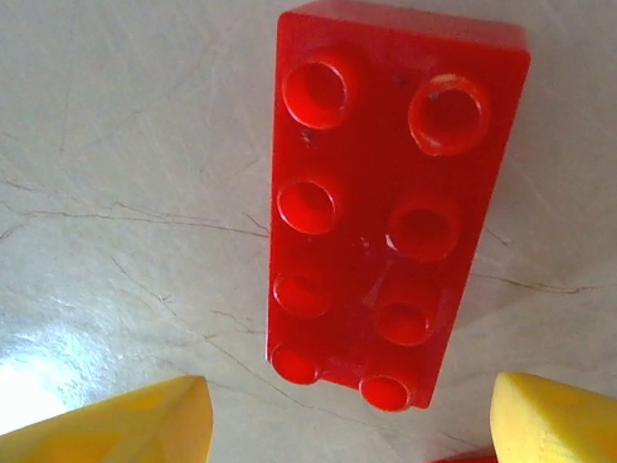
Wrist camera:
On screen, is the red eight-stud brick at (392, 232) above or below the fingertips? above
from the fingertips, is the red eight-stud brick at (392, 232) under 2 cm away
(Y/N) N
